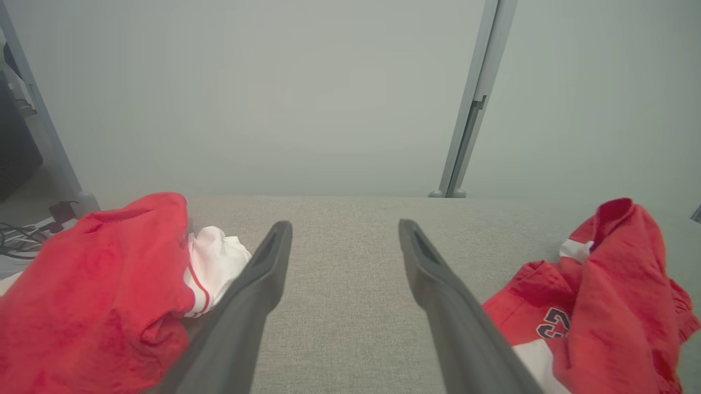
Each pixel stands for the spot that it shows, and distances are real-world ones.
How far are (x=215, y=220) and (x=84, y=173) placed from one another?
1.819ft

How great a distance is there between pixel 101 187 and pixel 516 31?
1.08 meters

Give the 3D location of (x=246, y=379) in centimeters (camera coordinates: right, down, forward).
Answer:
(-2.5, 4.5, 6.3)

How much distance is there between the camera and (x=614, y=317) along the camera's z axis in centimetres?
17.5

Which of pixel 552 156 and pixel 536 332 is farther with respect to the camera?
pixel 552 156

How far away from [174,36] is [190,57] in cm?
4.4

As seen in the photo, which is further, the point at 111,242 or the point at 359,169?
the point at 359,169

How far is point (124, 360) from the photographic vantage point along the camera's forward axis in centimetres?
16.4

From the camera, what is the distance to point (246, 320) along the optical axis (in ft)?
0.22

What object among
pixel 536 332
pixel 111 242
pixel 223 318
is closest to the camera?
pixel 223 318

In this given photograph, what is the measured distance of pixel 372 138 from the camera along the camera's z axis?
0.69 meters

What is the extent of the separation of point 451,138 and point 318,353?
2.074 ft

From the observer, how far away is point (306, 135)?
66.7cm

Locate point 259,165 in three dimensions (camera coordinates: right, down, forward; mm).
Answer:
(-230, -64, 693)

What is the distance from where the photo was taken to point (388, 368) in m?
0.21

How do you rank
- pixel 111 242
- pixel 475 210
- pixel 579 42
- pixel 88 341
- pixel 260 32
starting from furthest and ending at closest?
1. pixel 579 42
2. pixel 260 32
3. pixel 475 210
4. pixel 111 242
5. pixel 88 341

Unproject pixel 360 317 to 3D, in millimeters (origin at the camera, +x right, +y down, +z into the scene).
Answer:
(10, 114, 242)

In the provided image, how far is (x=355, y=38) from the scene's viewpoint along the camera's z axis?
0.57 m

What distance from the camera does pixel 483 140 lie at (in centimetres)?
72.5

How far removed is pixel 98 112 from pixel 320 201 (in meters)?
0.56

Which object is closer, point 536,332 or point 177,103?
point 536,332

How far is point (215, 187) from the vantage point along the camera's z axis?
27.76 inches

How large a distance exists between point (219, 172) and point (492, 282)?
2.121 feet
